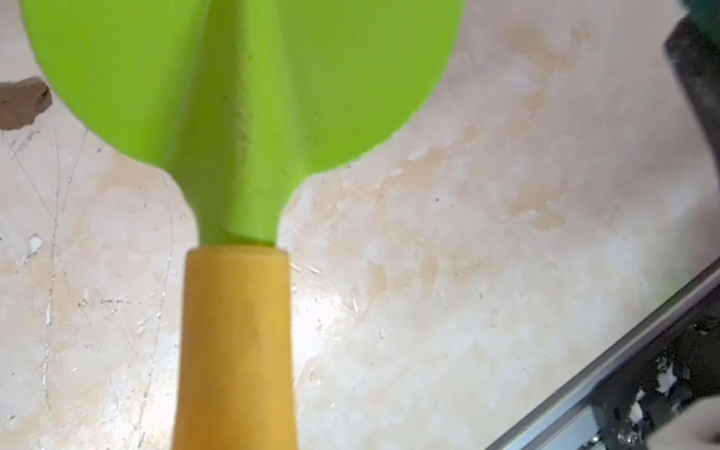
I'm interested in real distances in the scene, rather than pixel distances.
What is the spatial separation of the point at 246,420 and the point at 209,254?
0.025 metres

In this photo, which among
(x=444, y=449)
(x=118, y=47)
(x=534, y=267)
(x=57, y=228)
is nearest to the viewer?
(x=118, y=47)

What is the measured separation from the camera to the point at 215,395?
0.079 metres

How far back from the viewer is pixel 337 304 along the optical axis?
32.1 centimetres

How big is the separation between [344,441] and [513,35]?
25.6cm

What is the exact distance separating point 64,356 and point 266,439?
0.210 m

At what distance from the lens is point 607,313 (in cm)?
44.1

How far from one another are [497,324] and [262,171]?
32.2cm

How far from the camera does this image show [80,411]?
0.246m

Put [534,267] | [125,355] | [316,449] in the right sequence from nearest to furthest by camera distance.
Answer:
[125,355], [316,449], [534,267]

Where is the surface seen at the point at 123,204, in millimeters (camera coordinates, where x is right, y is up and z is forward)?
(-117, 10, 250)

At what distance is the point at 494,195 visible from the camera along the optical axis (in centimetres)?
37.5

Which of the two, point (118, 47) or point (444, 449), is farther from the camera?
point (444, 449)

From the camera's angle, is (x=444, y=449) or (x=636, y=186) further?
(x=636, y=186)

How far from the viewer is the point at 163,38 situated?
0.282 ft

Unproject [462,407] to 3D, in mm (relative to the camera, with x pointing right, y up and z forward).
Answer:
(60, -110, 377)

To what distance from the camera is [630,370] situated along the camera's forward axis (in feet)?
1.466

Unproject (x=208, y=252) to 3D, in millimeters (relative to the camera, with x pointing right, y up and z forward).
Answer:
(-25, -4, 85)

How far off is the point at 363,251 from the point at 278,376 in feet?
0.803

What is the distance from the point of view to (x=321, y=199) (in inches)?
12.19

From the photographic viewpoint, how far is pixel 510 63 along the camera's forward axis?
1.221 feet

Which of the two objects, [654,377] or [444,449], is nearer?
[444,449]

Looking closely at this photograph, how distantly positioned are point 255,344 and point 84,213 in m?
0.197
